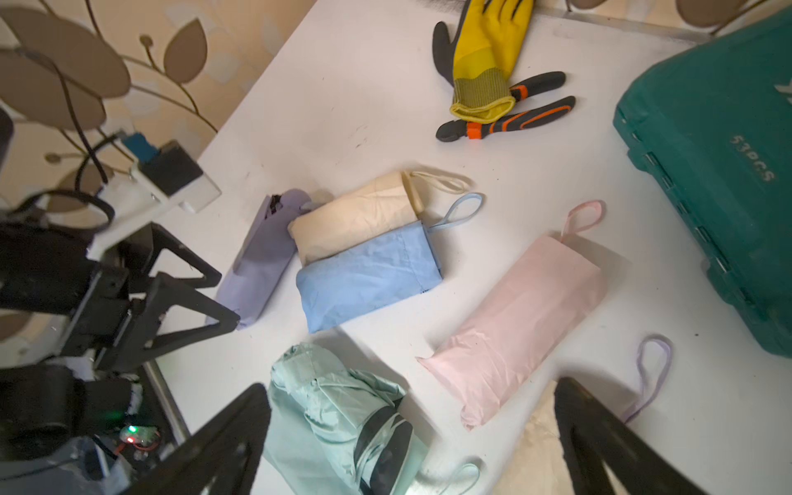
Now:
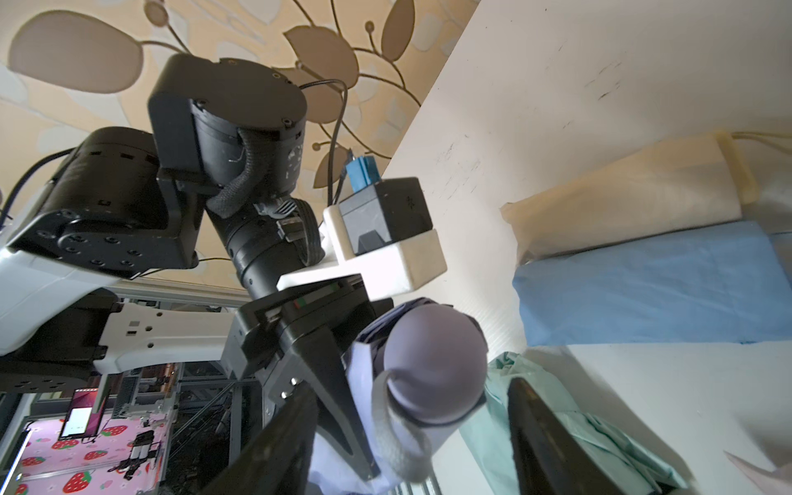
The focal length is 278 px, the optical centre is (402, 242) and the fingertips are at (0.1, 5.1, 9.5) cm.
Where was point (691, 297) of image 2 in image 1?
[395, 266]
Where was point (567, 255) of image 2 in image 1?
[333, 255]
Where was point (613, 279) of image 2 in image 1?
[357, 264]
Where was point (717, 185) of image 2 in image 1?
[403, 201]
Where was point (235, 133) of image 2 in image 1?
out of view
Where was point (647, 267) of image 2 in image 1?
[375, 252]
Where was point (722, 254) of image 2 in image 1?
[406, 239]
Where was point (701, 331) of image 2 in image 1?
[402, 287]
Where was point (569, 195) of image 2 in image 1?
[330, 210]
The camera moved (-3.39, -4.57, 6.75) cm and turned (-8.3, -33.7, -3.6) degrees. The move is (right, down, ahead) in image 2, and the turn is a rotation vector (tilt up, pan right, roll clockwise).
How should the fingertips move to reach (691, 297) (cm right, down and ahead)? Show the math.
Same point in image 1: (395, 266)
Lens distortion: small
Without the rotation = (395, 266) rotated by (8.3, 33.7, 3.6) degrees = (577, 230)
Disparity in x = 577 - 691 = -114 px
Pixels from centre = 577 - 402 = 175 px
Depth = (focal length * move right - pixels from centre * move ahead) / disparity = (278 * (-3.39) - 175 * 6.75) / (-114) = (-942.42 - 1181.25) / (-114) = -2123.67 / (-114) = 18.6 cm
Right of the camera ≈ 19.4 cm
Down from the camera ≈ 3.4 cm
Offset = (right, down, depth) - fingertips = (19.4, 3.4, 18.6) - (0.1, 5.1, 9.5) = (19.3, -1.7, 9.1) cm
Between the fingers? no
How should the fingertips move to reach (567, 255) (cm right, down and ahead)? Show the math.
Same point in image 1: (333, 255)
Lens distortion: small
Without the rotation = (333, 255) rotated by (8.3, 33.7, 3.6) degrees = (503, 214)
Disparity in x = 503 - 567 = -64 px
Pixels from centre = 503 - 402 = 101 px
Depth = (focal length * move right - pixels from centre * move ahead) / disparity = (278 * (-3.39) - 101 * 6.75) / (-64) = (-942.42 - 681.75) / (-64) = -1624.17 / (-64) = 25.4 cm
Right of the camera = (x - centre x) * depth / focal length = (567 - 402) * 25.4 / 278 = 15.1 cm
Down from the camera = (y - centre y) * depth / focal length = (255 - 242) * 25.4 / 278 = 1.2 cm
Offset = (right, down, depth) - fingertips = (15.1, 1.2, 25.4) - (0.1, 5.1, 9.5) = (15.0, -3.9, 15.9) cm
Between the fingers? no
